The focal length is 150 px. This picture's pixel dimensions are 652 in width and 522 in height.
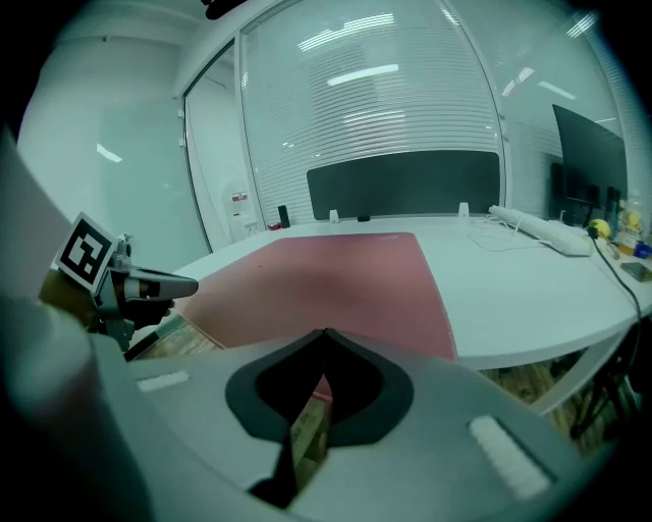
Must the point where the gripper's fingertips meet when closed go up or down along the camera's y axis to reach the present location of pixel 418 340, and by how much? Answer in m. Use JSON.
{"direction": "down", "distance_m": 0.028}

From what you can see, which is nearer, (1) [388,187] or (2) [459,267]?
(2) [459,267]

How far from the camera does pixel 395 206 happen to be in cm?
56.4

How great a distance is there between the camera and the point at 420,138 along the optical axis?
45.0 cm

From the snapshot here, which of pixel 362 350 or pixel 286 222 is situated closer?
pixel 362 350

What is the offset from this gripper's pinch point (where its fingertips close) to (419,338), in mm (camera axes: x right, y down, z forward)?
(95, 28, 16)

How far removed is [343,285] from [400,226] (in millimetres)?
353

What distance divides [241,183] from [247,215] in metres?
0.49

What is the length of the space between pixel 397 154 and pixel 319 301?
589 mm

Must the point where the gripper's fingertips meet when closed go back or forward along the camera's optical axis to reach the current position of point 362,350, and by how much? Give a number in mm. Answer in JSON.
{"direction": "back", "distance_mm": 31}

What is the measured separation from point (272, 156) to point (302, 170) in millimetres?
206

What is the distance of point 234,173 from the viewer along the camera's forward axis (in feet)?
6.00

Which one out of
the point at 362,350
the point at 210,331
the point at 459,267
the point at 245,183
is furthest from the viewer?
the point at 245,183

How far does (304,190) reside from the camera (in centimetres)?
72.8

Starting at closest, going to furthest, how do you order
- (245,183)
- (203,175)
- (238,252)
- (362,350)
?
(362,350), (238,252), (203,175), (245,183)

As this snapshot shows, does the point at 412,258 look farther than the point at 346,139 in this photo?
No

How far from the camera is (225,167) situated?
1698 millimetres

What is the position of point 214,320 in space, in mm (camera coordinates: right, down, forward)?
(-146, 88, 167)

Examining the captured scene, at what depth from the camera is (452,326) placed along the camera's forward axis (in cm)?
11.2

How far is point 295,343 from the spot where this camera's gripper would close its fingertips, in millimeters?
24

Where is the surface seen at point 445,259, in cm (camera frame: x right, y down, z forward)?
(20.1, 1.0, 22.0)

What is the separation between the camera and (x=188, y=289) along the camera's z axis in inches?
6.70

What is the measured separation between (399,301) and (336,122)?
0.72 metres

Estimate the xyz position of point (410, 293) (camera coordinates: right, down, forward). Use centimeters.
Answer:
(9.8, 4.6, 16.4)

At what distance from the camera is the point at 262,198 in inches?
33.52

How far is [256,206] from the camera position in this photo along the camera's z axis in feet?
2.89

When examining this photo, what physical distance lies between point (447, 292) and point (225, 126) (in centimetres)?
276.8
